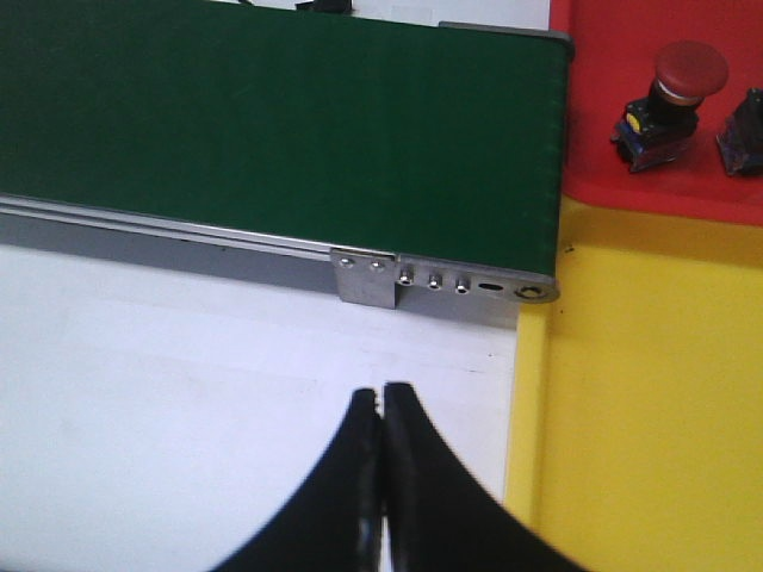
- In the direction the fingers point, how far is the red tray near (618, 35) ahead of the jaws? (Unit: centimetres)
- Estimated 36.0 cm.
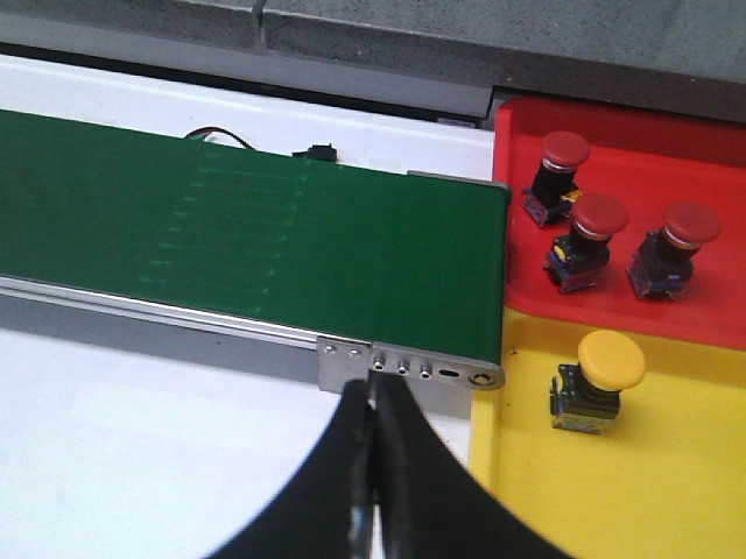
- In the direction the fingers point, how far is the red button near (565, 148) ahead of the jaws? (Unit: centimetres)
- Estimated 35.2 cm.
